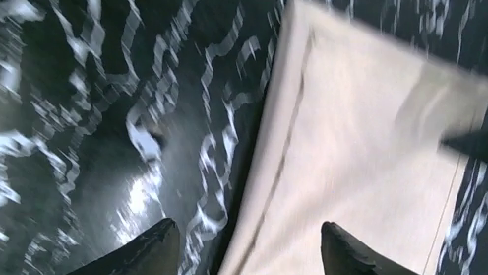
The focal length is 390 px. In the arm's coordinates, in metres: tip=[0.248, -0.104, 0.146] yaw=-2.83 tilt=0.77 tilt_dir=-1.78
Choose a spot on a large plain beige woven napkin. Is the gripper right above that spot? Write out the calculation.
Large plain beige woven napkin: pixel (361, 107)
Where the gripper would land: (167, 168)
Gap right in the picture ~ 0.168 m
Gap up in the picture ~ 0.043 m
Picture right, in the arm's axes = (cos(yaw), sin(yaw)) = (cos(-2.83), sin(-2.83)) = (-0.952, -0.307)
Picture up, in the arm's axes = (-sin(yaw), cos(yaw)) = (0.307, -0.952)
Move = gap right * picture right + gap up * picture up = 0.168 * (-0.952, -0.307) + 0.043 * (0.307, -0.952) = (-0.147, -0.093) m
Target = tip + move = (0.248, -0.104) + (-0.147, -0.093) = (0.101, -0.197) m
Length of the move = sqrt((-0.147)**2 + (-0.093)**2) = 0.174 m
Lined up (within 0.02 m)? 0.174 >= 0.02, so no
